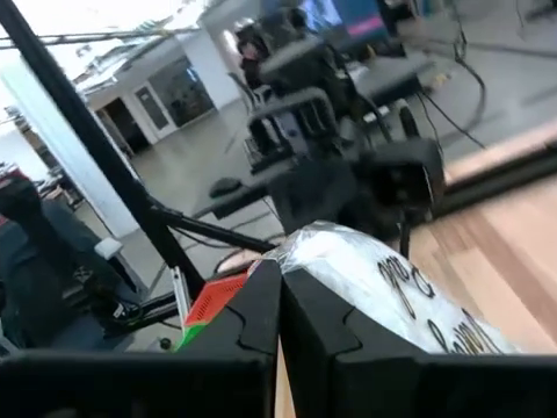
Prompt: Please estimate how far pixel column 471, row 27 lies from pixel column 30, row 66.
(1) 5.21 m
(2) 2.46 m
Response: (1)

Prompt: Which is closest to the camera between pixel column 305, row 73 and pixel column 30, row 66?
(1) pixel column 305, row 73
(2) pixel column 30, row 66
Response: (1)

Prompt: Is the separation between pixel column 135, row 40 and the camera under 7 m?
(1) Yes
(2) No
Response: (1)

Prompt: Looking at this photo, what's the depth of pixel column 182, row 156?
(1) 10.88 m
(2) 5.37 m
(3) 22.06 m
Response: (2)

